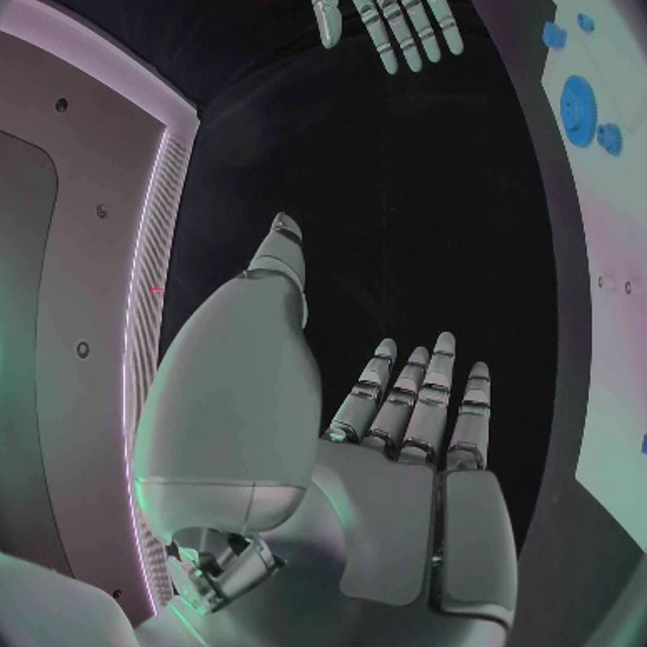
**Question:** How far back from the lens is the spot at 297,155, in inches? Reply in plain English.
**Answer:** The spot at 297,155 appears at a camera distance of 27.8 inches.

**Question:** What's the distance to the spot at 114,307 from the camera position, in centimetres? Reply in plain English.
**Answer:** The spot at 114,307 appears at a camera distance of 90.0 centimetres.

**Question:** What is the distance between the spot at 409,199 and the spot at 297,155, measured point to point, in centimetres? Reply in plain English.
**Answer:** From the spot at 409,199 to the spot at 297,155 it is 40.8 centimetres.

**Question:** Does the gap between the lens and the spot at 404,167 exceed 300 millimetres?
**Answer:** yep

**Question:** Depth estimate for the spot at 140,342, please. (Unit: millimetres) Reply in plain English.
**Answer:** The distance between the lens and the spot at 140,342 is 1032 millimetres.

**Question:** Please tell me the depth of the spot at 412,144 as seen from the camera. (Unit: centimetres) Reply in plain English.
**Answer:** The depth of the spot at 412,144 is 54.4 centimetres.

